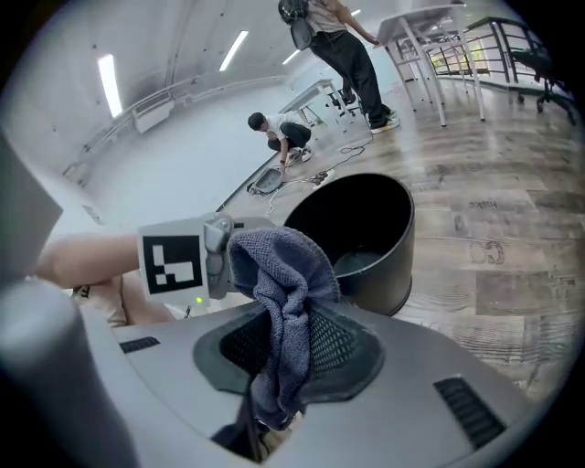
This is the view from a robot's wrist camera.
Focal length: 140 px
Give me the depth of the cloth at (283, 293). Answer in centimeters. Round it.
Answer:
10 centimeters.
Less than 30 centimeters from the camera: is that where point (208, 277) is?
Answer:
Yes.
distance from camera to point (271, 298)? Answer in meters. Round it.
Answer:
0.09 meters.
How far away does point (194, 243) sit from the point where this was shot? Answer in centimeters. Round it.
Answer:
12 centimeters.
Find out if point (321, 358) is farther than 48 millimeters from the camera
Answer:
Yes.
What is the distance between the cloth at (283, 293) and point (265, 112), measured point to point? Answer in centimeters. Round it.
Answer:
436 centimeters.
